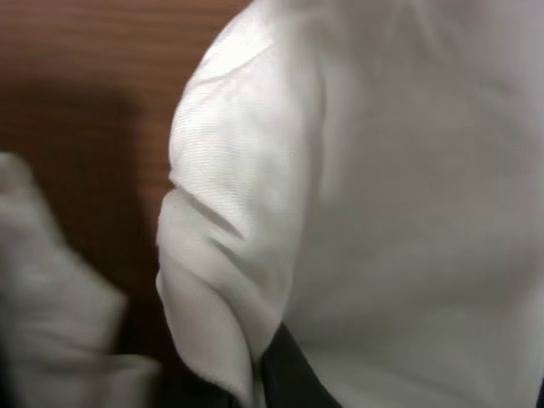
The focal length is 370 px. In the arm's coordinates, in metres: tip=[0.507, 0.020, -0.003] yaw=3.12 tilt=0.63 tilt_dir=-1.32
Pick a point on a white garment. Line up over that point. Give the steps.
White garment: at (385, 215)
Where the gripper would land: (247, 332)
Offset right in the picture ≈ 0.037 m
Offset up in the picture ≈ 0.032 m
Picture right, in the arm's axes = (cos(yaw), sin(yaw)) = (cos(3.12), sin(3.12)) = (-1.000, 0.022)
Picture up, in the arm's axes = (-sin(yaw), cos(yaw)) = (-0.022, -1.000)
Move = offset right × picture right + offset up × picture up = 0.037 × (-1.000, 0.022) + 0.032 × (-0.022, -1.000) = (-0.038, -0.031) m
Target = tip + move = (0.507, 0.020) + (-0.038, -0.031) = (0.469, -0.011) m
Distance to move = √((-0.038)² + (-0.031)²) = 0.049 m
Lined up to begin with (within 0.02 m)? 0.049 ≥ 0.02, so no
